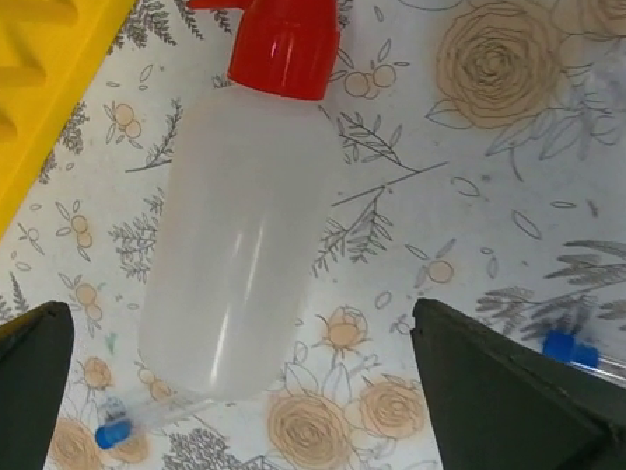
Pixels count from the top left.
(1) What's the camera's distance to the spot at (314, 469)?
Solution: Roughly 27.7 cm from the viewpoint.
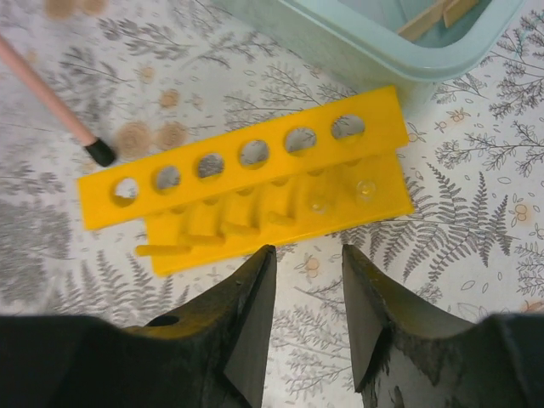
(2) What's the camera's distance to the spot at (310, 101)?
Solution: Roughly 33.4 cm from the viewpoint.
